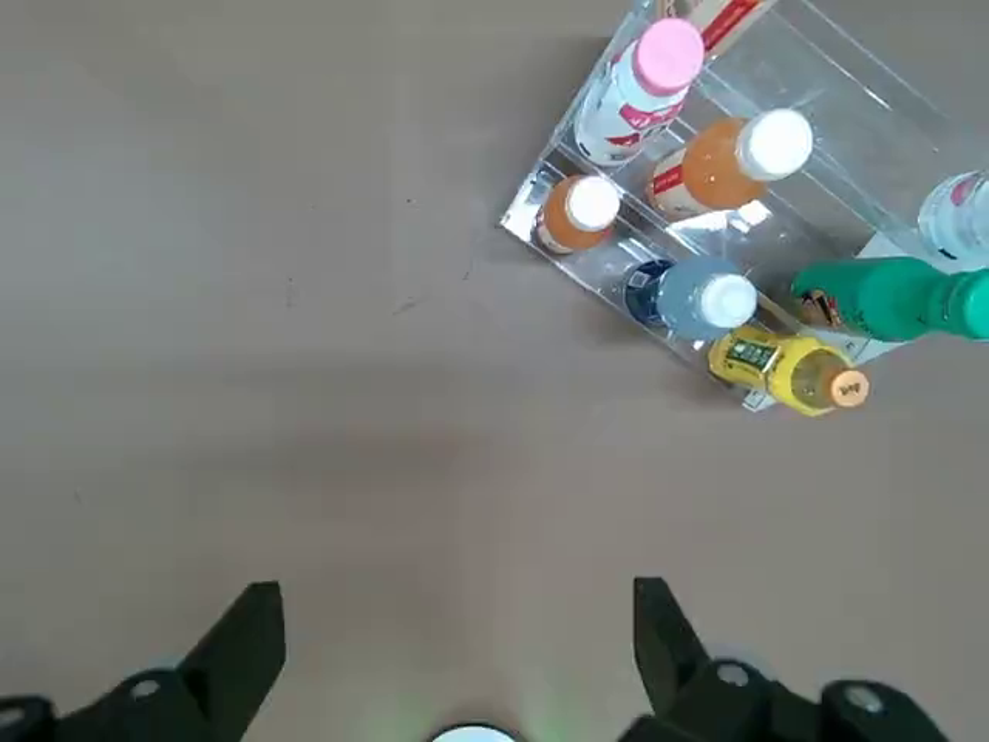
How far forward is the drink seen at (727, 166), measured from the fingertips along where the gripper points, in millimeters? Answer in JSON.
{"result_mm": 250}
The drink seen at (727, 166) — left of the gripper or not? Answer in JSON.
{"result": false}
